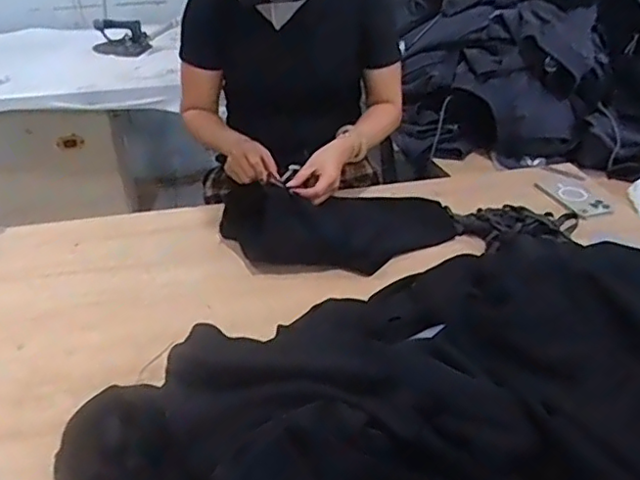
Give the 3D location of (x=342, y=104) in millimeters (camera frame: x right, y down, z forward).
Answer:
(45, -277, 1252)

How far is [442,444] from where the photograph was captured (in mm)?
475

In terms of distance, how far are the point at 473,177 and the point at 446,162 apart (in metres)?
0.123

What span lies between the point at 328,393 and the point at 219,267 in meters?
0.562

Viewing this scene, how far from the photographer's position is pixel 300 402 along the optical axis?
507 millimetres

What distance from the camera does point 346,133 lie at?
112.6 centimetres

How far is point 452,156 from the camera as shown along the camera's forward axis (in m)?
1.455

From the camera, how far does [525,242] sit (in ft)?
1.949

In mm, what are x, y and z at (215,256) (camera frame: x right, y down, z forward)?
(-178, 27, 1059)

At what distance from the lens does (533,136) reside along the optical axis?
1.365 m

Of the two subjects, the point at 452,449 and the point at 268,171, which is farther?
the point at 268,171

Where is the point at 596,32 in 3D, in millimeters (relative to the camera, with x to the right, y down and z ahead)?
(608, -455, 1333)

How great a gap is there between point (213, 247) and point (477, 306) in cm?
63.2

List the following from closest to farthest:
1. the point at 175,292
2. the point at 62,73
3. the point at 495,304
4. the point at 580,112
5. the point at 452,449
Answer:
the point at 452,449
the point at 495,304
the point at 175,292
the point at 580,112
the point at 62,73

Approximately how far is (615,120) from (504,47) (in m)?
0.283

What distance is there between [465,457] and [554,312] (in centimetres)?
13.5

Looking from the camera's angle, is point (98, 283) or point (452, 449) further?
point (98, 283)

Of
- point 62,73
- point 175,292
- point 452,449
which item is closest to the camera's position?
point 452,449

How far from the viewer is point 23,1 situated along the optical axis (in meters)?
2.283

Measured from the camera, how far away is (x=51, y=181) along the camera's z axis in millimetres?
1988

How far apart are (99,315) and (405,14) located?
1034 millimetres

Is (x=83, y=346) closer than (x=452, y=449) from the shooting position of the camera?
No

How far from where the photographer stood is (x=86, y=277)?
101.2cm
